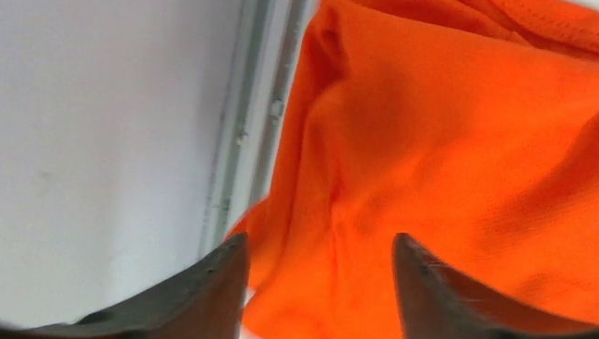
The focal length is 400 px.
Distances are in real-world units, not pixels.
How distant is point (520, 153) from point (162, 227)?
0.214 metres

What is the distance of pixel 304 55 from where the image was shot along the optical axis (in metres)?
0.198

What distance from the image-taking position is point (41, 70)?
16.8cm

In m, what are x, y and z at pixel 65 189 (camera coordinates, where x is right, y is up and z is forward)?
(-0.112, -0.010, 0.196)

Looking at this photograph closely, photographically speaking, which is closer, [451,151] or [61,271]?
[451,151]

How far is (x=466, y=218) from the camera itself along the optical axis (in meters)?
0.186

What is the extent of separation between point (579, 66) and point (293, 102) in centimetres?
12.5

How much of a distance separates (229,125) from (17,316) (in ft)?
0.479

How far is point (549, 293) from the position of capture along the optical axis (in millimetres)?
182

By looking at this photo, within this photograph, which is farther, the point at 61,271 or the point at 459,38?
the point at 61,271

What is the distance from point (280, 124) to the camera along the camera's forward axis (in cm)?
23.1

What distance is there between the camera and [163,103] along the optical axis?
23.2cm

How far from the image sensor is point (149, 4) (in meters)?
0.201

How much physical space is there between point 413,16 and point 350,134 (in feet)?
0.194

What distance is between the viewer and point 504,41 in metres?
0.159

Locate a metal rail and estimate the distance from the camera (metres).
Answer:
(250, 105), 0.239 metres

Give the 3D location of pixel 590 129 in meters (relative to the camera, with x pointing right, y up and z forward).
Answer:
(0.120, 0.017, 0.156)
